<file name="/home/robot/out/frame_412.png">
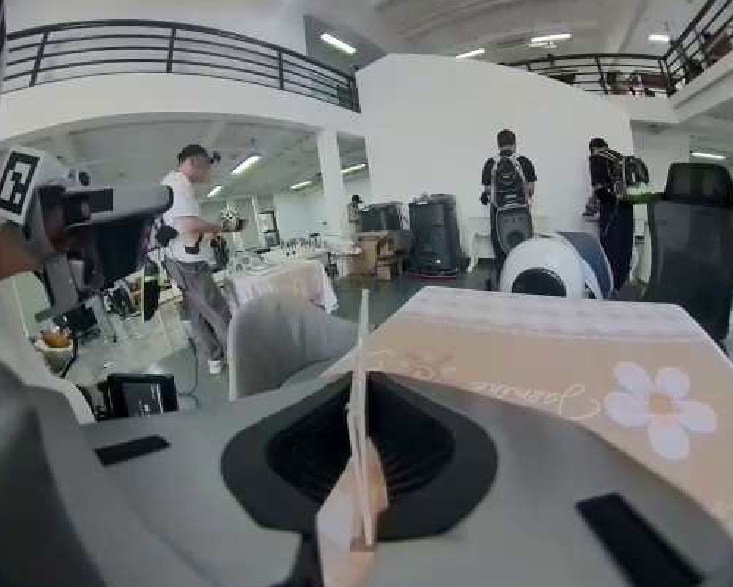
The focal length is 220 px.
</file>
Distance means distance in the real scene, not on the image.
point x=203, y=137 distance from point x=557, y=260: 4.34 m
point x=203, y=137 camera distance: 2.48 m
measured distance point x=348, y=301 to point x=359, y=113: 3.34 m
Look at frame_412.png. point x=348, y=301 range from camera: 2.72 m
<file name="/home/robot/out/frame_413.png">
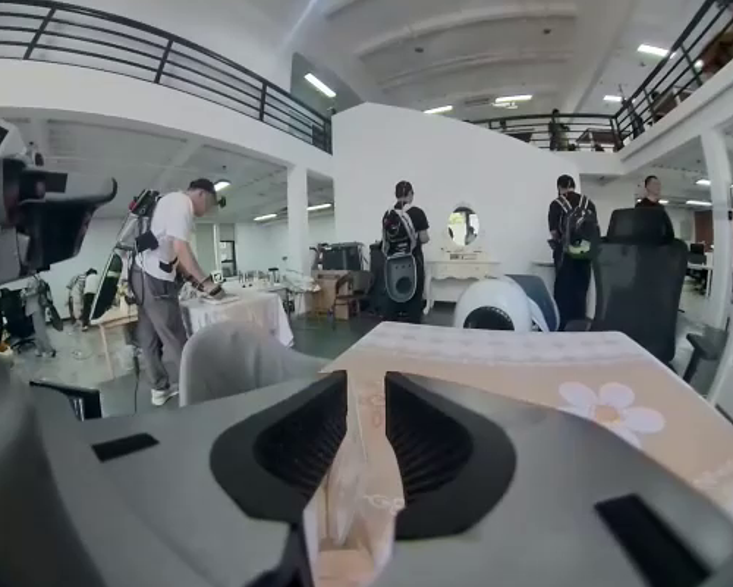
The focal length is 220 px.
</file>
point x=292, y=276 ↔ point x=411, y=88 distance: 6.80 m
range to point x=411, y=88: 5.08 m
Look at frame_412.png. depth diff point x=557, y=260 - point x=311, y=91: -2.29 m
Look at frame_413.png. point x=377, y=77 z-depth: 4.67 m
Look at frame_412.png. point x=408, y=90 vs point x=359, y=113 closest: point x=408, y=90
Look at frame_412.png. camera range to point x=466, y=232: 3.00 m
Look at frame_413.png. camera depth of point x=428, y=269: 3.09 m
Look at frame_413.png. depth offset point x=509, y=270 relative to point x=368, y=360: 2.28 m
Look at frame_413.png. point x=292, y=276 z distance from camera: 2.89 m
